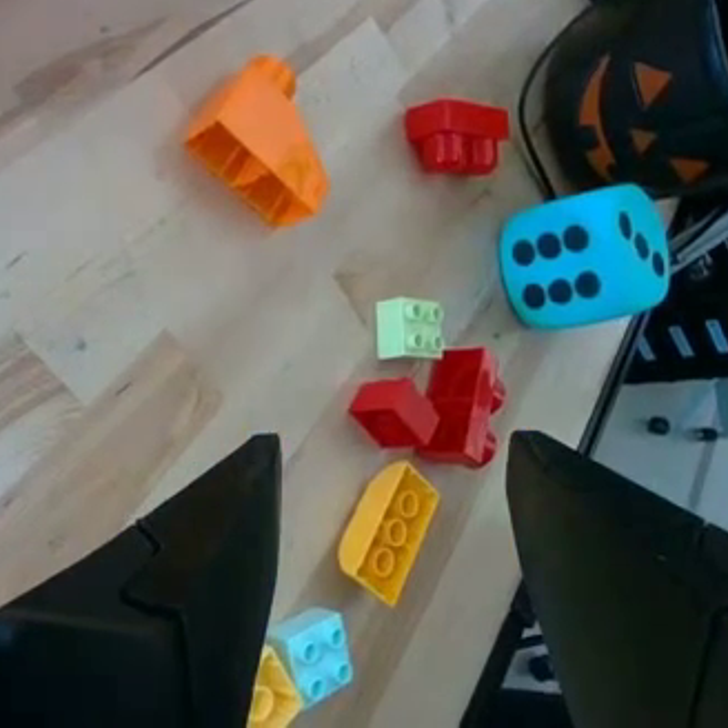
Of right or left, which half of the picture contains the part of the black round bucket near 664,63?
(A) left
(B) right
(B) right
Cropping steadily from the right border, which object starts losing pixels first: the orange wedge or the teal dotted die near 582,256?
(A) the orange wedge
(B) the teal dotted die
(B) the teal dotted die
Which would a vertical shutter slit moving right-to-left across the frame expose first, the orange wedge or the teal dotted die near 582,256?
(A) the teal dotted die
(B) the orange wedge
(A) the teal dotted die
